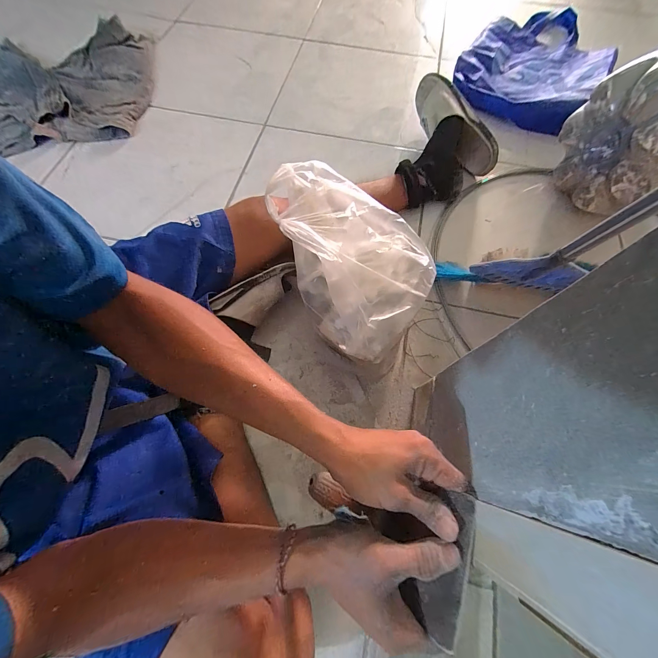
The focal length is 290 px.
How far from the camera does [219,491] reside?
0.335 meters

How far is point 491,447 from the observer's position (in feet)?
0.737

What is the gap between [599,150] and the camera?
0.537 metres

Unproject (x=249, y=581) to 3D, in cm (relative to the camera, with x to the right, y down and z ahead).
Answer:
(-6.2, 19.9, 23.2)

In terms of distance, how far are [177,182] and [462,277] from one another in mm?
627

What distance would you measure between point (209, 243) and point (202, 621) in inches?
17.41

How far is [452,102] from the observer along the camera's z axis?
1.983ft

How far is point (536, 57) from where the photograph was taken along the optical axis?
856 mm

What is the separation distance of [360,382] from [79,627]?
0.377 m

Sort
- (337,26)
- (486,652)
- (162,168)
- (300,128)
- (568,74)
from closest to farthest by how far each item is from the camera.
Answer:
(486,652) < (162,168) < (300,128) < (568,74) < (337,26)

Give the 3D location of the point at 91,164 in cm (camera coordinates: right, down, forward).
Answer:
(-54.2, -37.6, 67.4)

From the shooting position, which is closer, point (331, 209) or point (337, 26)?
point (331, 209)

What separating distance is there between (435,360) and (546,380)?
31.7 centimetres

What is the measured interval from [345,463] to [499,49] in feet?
3.870

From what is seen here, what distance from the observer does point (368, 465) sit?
0.753 ft

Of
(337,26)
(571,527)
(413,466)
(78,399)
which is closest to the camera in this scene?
(571,527)

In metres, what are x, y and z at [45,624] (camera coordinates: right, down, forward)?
(-0.202, 0.211, 0.210)

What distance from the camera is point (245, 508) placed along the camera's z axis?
0.343 m

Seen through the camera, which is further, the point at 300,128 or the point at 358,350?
the point at 300,128

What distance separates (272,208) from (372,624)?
41.1 cm

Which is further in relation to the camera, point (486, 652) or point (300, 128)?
point (300, 128)

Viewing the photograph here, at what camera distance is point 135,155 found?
2.256 feet

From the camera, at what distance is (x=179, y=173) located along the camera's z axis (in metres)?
0.663
